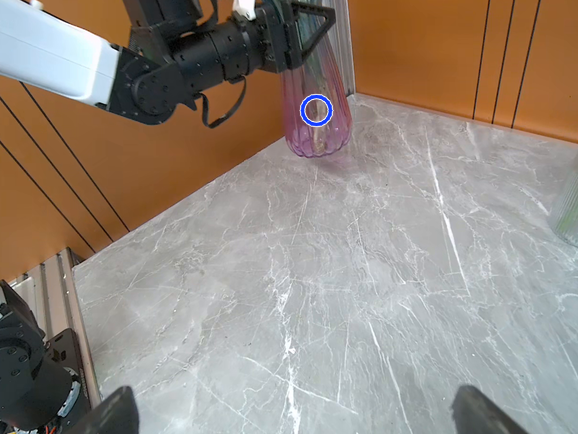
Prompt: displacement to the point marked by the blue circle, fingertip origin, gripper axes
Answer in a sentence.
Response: To touch the point marked by the blue circle, the robot must shift its gripper 3.6 centimetres to the right, 1.2 centimetres up and 40.5 centimetres forward.

